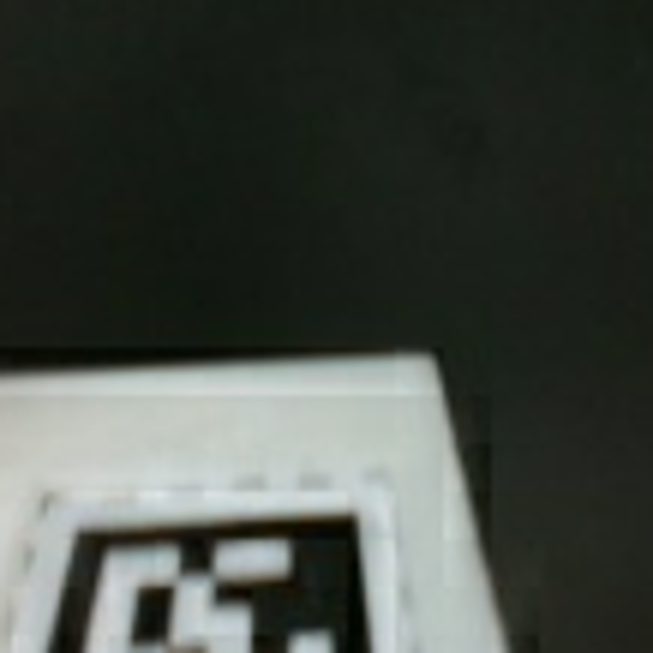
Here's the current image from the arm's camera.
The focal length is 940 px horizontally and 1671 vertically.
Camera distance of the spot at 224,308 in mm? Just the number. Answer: 135
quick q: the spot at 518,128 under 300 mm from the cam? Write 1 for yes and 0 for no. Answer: 1
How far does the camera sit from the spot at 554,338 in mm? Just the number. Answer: 138
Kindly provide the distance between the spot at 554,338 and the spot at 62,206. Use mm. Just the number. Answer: 71
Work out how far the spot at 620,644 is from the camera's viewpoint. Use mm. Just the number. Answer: 146
